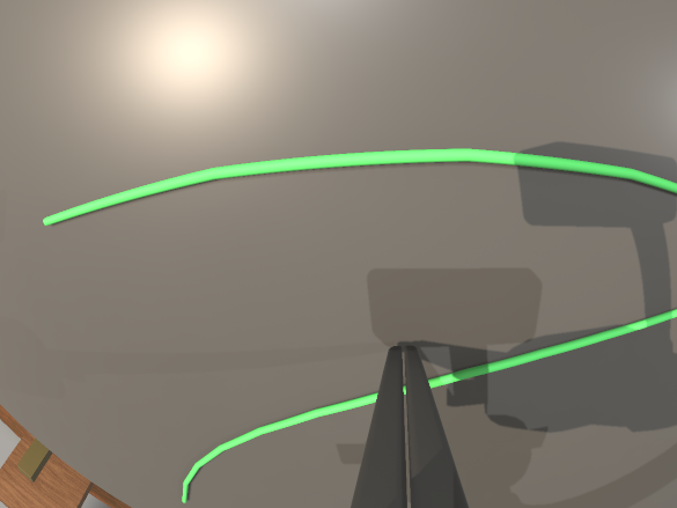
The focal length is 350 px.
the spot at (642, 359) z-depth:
13 cm
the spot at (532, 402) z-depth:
14 cm
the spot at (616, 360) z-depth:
13 cm
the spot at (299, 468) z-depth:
18 cm
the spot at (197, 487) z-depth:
22 cm
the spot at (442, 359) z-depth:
14 cm
